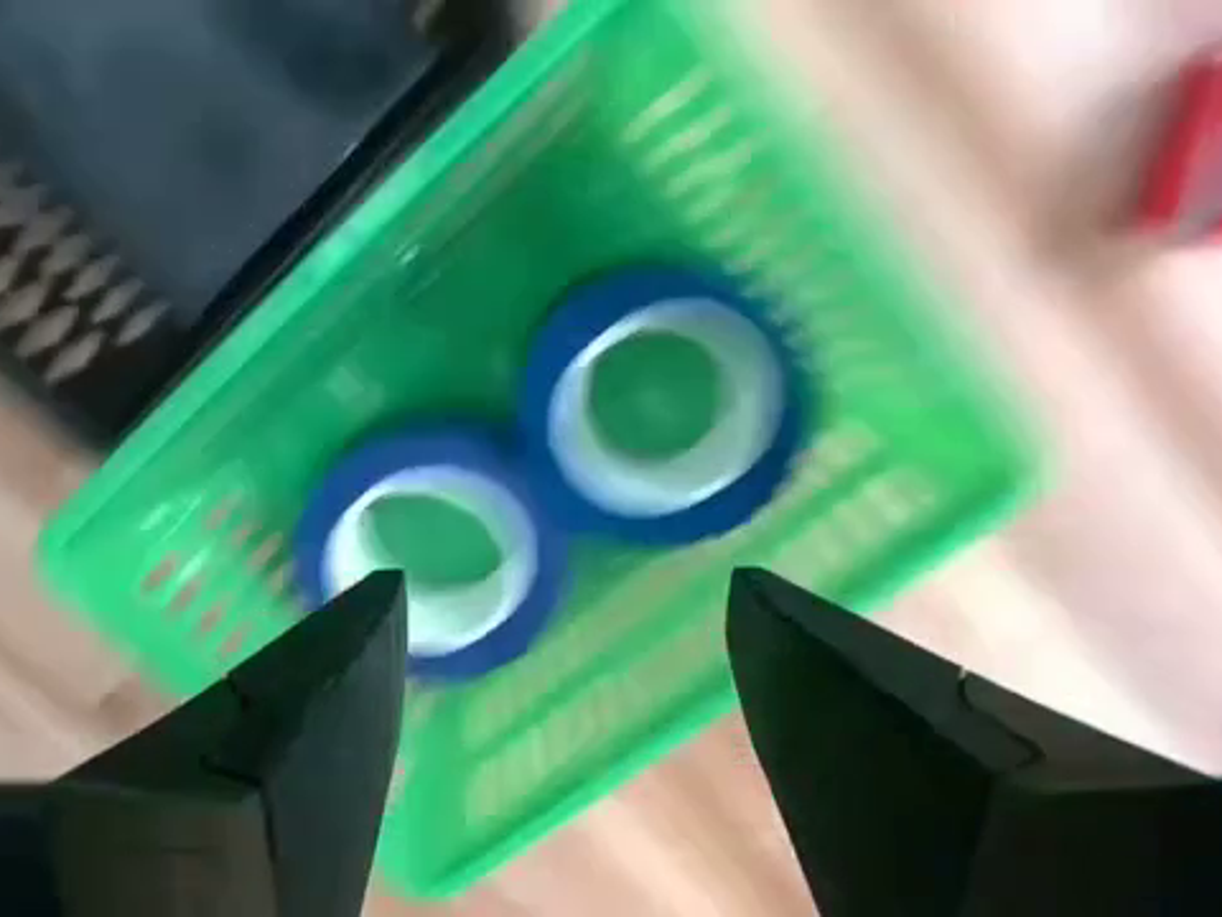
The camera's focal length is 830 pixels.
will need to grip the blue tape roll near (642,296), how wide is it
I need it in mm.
around 60 mm
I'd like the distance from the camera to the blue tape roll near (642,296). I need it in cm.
around 16.3 cm
